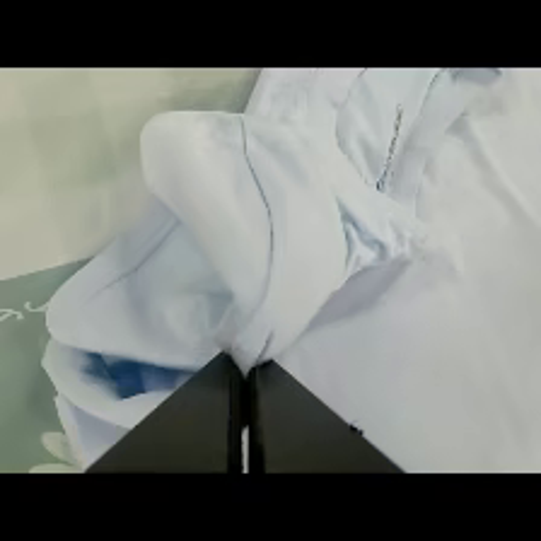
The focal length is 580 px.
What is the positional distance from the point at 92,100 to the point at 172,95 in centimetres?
4.5

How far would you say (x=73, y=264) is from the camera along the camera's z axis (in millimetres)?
319

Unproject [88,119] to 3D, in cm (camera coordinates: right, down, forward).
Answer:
(-9.0, -8.8, 31.7)

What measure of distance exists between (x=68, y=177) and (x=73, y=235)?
0.104ft

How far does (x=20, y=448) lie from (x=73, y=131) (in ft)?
0.572

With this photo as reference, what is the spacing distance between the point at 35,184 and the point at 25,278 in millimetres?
51

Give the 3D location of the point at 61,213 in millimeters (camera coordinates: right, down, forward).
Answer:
(-104, -36, 316)

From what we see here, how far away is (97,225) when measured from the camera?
322mm

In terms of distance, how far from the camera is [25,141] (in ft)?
1.008

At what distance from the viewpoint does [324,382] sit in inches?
14.76

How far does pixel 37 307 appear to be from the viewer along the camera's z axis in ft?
1.029

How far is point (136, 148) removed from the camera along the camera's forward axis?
327mm

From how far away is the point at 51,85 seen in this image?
310 millimetres

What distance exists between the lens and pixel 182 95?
33.4cm

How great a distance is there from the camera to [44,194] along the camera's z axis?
0.312 m

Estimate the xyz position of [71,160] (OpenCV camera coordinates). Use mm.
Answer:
(-98, -65, 316)

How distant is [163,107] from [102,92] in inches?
1.33
